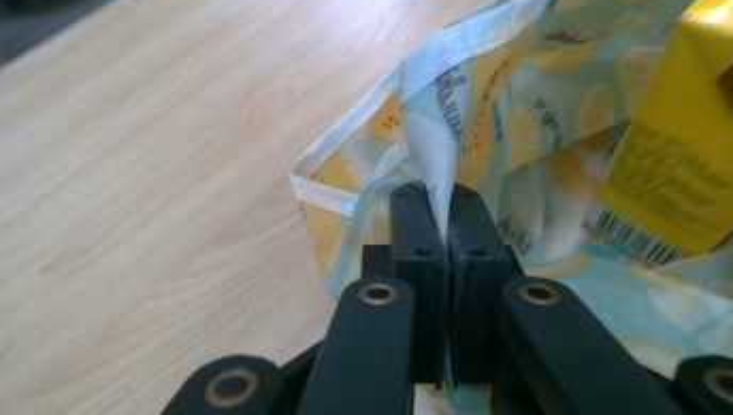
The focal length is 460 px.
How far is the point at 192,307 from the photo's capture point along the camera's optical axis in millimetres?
210

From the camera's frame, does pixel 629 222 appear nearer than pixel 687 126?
No

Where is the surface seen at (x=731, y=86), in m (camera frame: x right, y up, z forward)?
(0.086, 0.029, 0.104)

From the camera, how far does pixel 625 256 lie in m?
0.180

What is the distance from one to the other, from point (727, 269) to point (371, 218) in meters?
0.121

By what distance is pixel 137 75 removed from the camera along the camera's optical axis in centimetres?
29.8

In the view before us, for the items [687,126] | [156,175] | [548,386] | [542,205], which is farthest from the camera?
[156,175]

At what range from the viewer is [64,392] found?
7.95 inches

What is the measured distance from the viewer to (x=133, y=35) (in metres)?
0.321

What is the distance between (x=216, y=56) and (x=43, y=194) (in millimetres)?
126

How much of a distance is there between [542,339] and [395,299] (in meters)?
0.021

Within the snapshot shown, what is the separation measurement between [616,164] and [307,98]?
16.7cm

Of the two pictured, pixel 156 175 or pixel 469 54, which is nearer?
pixel 469 54

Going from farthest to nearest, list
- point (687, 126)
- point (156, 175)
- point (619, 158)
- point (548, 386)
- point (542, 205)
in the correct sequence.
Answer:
point (156, 175) → point (542, 205) → point (619, 158) → point (687, 126) → point (548, 386)

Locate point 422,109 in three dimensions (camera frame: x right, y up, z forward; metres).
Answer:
(0.012, 0.021, 0.097)

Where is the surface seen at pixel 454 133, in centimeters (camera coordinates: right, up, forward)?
(1.8, 1.5, 9.5)

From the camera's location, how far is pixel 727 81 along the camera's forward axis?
0.105 m

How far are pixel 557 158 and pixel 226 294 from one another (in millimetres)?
162

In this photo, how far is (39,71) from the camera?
320 mm

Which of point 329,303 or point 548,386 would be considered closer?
point 548,386

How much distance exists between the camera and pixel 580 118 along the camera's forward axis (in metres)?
0.181

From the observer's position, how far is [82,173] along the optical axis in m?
0.264

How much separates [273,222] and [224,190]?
36mm
